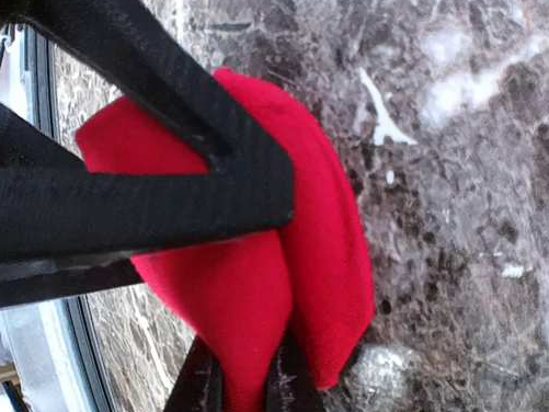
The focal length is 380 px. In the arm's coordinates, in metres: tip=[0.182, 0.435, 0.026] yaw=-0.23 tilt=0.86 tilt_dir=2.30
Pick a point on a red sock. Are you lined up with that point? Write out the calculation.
Red sock: pixel (229, 288)
Going straight down, the gripper lands at: (286, 330)
Error right in the image: about 0.006 m, after correcting for the viewing angle (in raw pixels, the point is left of the landing spot)
Error up in the image: about 0.019 m
Image right, in the arm's axes = (cos(yaw), sin(yaw)) = (cos(-0.23), sin(-0.23)) = (0.974, -0.228)
Image up, in the arm's axes = (-sin(yaw), cos(yaw)) = (0.228, 0.974)
Move = error right * image right + error up * image up = 0.006 * (0.974, -0.228) + 0.019 * (0.228, 0.974) = (0.010, 0.017) m
Target = tip + move = (0.182, 0.435) + (0.010, 0.017) = (0.192, 0.452) m
Distance to move = sqrt(0.010^2 + 0.017^2) = 0.01972 m
Lined up (within 0.02 m)? 0.01972 < 0.02, so yes
